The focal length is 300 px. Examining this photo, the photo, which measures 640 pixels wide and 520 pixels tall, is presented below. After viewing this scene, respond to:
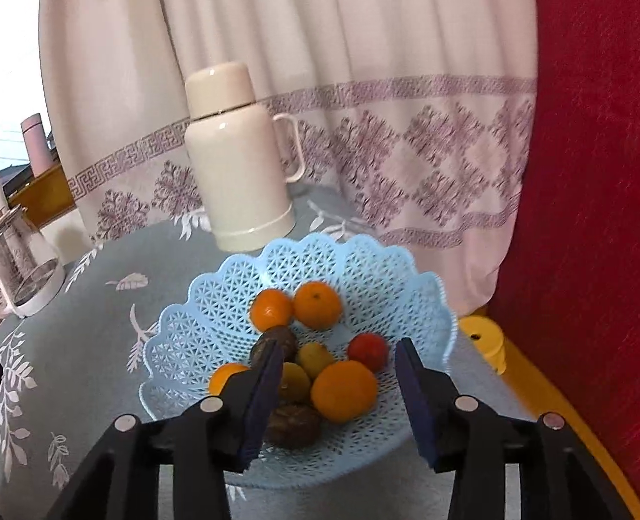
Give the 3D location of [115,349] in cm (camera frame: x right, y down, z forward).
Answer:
(-23.1, 9.7, 27.2)

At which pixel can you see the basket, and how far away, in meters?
[342, 269], 0.269 meters

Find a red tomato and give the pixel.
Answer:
(368, 351)

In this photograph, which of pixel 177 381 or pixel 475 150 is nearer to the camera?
pixel 177 381

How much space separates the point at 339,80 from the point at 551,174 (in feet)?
2.299

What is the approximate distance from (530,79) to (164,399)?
3.618 ft

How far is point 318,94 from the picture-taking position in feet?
1.857

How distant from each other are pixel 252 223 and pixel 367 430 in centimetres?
30.0

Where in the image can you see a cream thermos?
[238, 160]

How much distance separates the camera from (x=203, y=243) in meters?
0.449

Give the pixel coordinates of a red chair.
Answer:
(638, 190)

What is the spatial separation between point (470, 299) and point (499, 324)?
0.665 feet

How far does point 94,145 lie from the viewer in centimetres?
47.6

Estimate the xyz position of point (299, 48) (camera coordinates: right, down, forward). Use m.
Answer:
(-0.049, -0.437, 0.515)

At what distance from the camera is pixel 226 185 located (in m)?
0.362

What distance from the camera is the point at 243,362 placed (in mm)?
237

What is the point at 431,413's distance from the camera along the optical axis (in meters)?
0.073

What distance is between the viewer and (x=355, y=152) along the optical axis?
0.578 meters

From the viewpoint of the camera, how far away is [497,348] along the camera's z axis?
852 mm

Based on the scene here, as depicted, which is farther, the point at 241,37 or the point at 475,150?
the point at 475,150
